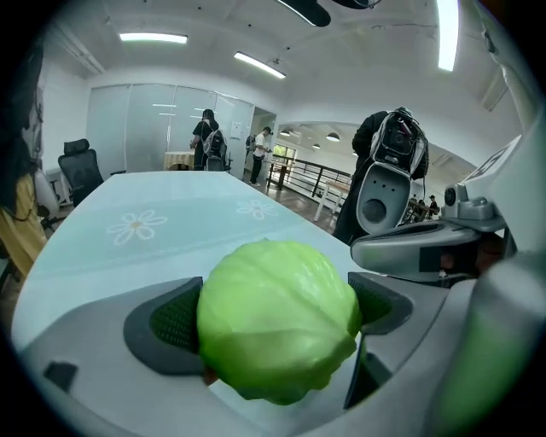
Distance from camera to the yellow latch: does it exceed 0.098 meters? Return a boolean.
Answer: not visible
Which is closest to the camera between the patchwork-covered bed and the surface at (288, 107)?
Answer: not in the image
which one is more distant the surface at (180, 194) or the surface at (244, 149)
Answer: surface at (244, 149)
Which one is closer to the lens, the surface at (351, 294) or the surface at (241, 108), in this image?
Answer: surface at (351, 294)
